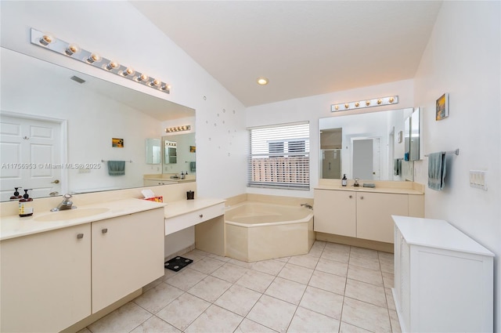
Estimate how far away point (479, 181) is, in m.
1.17
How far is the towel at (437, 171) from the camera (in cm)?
164.4
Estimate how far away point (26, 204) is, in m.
1.36
